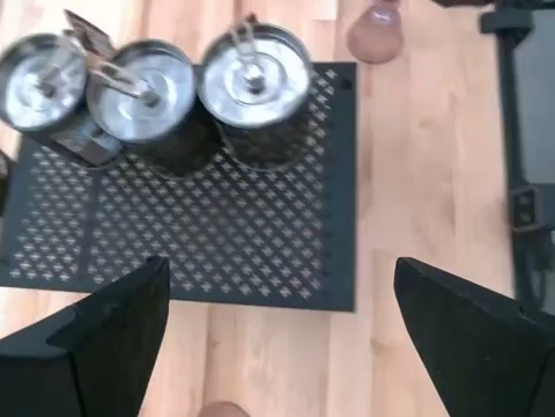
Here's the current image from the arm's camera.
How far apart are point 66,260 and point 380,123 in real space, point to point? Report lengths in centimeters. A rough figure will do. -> Around 38 cm.
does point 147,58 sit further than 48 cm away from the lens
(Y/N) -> N.
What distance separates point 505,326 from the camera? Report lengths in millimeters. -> Around 69 mm.
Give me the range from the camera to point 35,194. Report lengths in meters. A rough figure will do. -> Around 0.33 m.
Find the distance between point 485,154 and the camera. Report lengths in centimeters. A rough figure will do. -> Around 46 cm.
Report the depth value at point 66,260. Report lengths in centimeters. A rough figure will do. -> Around 32 cm.
